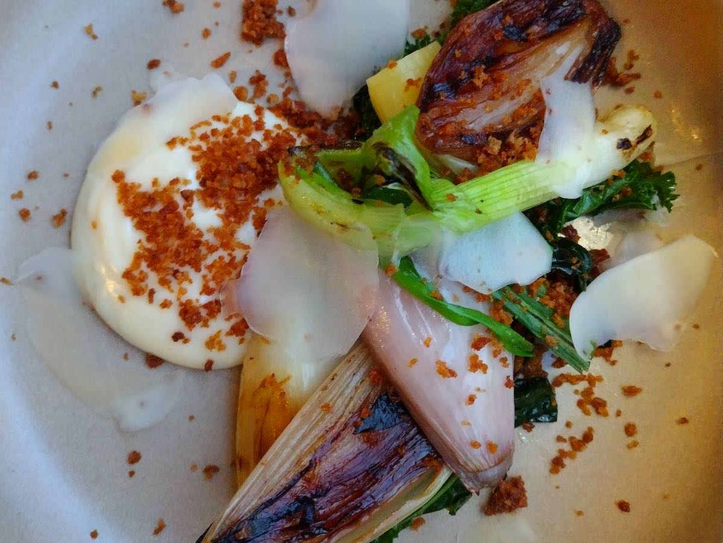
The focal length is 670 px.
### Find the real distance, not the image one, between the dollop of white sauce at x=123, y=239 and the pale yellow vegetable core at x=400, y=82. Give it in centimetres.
Approximately 7.6 centimetres

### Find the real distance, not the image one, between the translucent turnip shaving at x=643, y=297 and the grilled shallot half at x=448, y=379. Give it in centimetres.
Approximately 5.4 centimetres

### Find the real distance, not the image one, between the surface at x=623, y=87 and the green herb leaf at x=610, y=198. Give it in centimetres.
Approximately 3.1 centimetres

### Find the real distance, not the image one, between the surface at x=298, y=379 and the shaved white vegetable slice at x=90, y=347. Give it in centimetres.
Approximately 5.3 centimetres

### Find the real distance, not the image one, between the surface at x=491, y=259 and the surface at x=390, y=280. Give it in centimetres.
Approximately 2.3 centimetres

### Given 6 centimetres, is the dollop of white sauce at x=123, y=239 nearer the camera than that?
Nope

